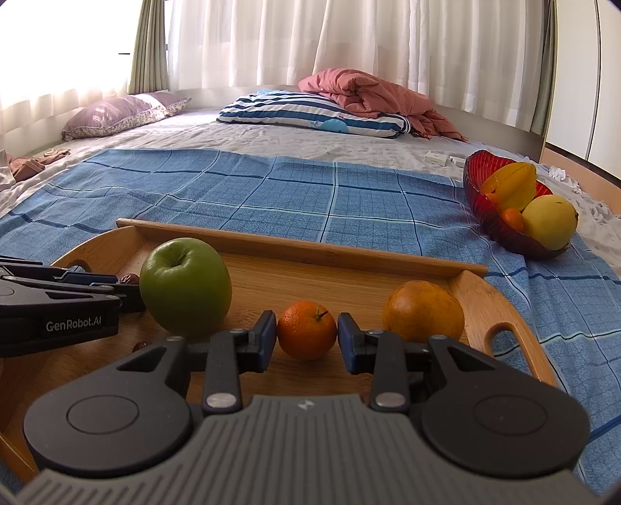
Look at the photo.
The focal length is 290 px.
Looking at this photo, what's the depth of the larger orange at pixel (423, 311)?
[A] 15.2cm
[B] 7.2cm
[A] 15.2cm
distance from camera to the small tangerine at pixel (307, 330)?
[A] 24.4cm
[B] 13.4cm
[B] 13.4cm
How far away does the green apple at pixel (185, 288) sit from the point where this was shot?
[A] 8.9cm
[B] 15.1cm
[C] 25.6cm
[B] 15.1cm
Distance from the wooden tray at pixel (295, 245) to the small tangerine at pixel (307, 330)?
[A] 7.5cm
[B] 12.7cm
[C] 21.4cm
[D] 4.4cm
[B] 12.7cm
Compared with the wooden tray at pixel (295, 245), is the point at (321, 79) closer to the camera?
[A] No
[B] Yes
[A] No
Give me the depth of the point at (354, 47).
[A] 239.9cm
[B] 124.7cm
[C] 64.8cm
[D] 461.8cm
[B] 124.7cm
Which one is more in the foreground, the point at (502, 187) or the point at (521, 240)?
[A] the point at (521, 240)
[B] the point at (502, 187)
[A] the point at (521, 240)
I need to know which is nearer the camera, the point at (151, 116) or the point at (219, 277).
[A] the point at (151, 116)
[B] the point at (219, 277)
[B] the point at (219, 277)
